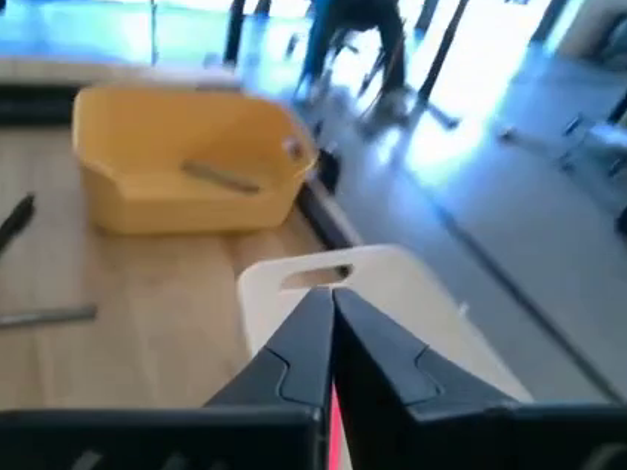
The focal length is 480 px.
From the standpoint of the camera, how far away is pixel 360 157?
2463 millimetres

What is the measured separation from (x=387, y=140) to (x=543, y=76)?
2642 millimetres

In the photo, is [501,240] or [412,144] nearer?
[501,240]

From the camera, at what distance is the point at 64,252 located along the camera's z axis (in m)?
0.379

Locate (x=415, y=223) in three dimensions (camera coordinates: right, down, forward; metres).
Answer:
(0.441, -0.052, 2.112)

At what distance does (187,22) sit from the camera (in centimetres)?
317.2

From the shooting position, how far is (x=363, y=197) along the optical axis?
7.138ft

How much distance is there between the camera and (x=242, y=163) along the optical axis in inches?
20.54

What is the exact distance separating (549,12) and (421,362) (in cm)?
577.0

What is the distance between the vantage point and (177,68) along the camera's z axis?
679 mm

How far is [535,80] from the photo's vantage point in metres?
4.338

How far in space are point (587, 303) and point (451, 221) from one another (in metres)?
0.623

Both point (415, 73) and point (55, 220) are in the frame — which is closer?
point (55, 220)

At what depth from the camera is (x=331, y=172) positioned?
54.3 cm

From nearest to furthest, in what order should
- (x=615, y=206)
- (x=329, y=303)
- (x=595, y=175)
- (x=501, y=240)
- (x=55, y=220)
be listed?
(x=329, y=303)
(x=55, y=220)
(x=501, y=240)
(x=615, y=206)
(x=595, y=175)

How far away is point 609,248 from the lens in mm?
2350

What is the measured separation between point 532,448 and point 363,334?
0.150 feet

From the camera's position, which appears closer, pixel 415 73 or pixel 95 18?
pixel 95 18

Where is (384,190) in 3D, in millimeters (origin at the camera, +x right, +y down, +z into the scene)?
(329, -208, 2266)

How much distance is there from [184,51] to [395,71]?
4.247 feet

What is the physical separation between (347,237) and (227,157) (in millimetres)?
164

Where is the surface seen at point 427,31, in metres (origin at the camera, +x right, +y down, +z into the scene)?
(0.911, -1.629, 3.858)

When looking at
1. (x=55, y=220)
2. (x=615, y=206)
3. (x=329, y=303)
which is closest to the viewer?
(x=329, y=303)
